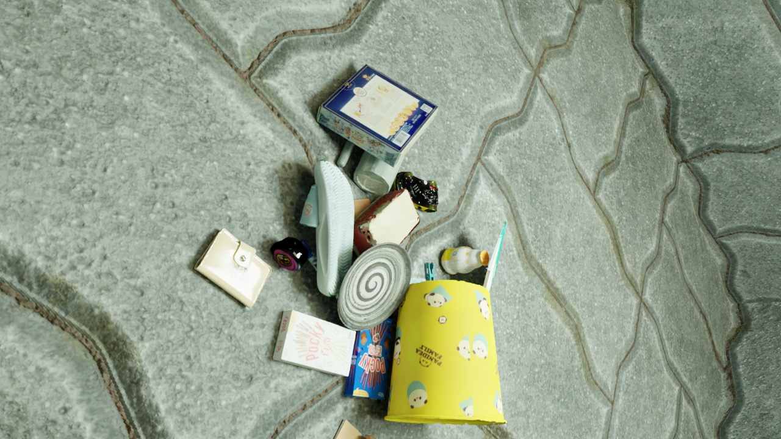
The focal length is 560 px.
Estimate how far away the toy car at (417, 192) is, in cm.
123.9
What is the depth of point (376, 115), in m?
1.09
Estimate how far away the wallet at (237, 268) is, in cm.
90.1
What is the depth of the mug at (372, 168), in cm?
113.4
